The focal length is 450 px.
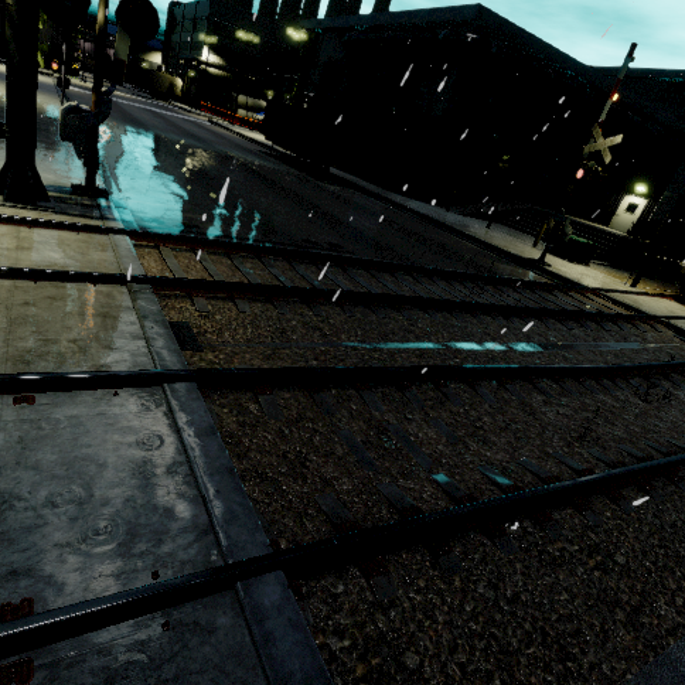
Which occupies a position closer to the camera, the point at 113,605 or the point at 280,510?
the point at 113,605

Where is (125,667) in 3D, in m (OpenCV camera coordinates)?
(-1.06, 1.57, 2.17)

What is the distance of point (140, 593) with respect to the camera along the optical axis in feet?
7.69

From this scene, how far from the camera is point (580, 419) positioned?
683cm

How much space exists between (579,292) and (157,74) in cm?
6860

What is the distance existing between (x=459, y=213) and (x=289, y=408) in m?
26.6

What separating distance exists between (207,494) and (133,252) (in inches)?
198

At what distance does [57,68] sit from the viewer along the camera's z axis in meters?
16.5

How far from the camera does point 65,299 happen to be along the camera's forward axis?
501 centimetres

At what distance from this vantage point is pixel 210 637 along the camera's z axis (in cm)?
242

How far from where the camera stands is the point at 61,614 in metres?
2.12

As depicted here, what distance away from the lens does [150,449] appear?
11.3 feet

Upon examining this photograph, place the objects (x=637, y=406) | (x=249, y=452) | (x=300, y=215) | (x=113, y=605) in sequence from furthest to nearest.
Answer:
(x=300, y=215) > (x=637, y=406) > (x=249, y=452) > (x=113, y=605)

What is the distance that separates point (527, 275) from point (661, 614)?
14405mm

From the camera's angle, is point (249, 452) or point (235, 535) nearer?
point (235, 535)

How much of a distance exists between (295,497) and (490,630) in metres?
1.59

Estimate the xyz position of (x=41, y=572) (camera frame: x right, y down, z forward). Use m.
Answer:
(-1.66, 1.26, 2.39)

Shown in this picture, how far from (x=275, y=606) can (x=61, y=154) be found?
44.3ft

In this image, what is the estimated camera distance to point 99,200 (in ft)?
29.0

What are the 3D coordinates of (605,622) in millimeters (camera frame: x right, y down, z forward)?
(1960, 2105, 3717)

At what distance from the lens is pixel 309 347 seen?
639 centimetres

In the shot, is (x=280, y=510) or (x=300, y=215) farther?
(x=300, y=215)

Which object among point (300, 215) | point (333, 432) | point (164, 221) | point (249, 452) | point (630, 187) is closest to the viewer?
point (249, 452)
